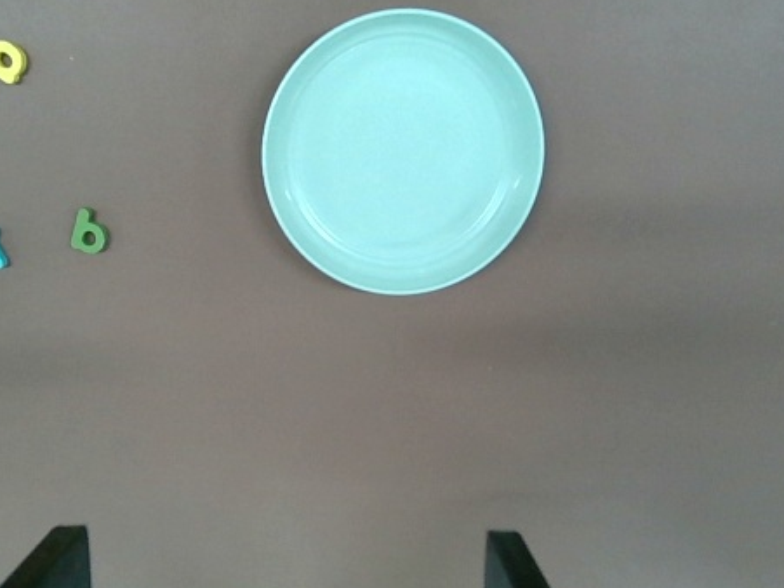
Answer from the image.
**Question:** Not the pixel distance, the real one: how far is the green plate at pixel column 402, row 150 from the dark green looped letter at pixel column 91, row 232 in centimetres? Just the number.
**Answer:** 24.4

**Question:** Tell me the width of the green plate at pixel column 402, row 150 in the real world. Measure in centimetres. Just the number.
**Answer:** 19.9

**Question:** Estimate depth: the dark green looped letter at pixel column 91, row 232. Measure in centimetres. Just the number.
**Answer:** 51.5

